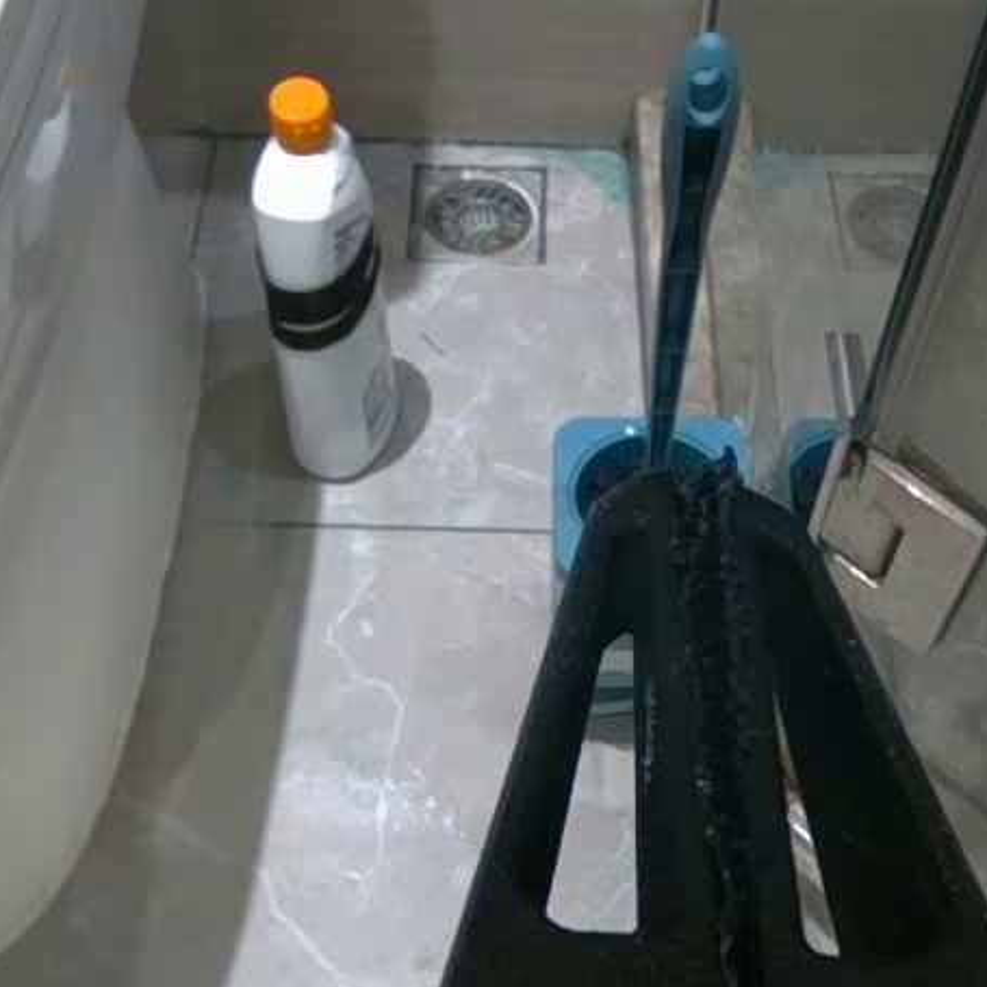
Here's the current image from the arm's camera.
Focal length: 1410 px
Let's figure out how wide the cleaner at [317, 283] is. I need it in centimeters. Tell me briefly. -> I'd estimate 6.0 cm.
So how far away from us is the cleaner at [317, 283] in this picture? I need it in centimeters. Tell me briefly. -> Somewhere near 70.1 cm.
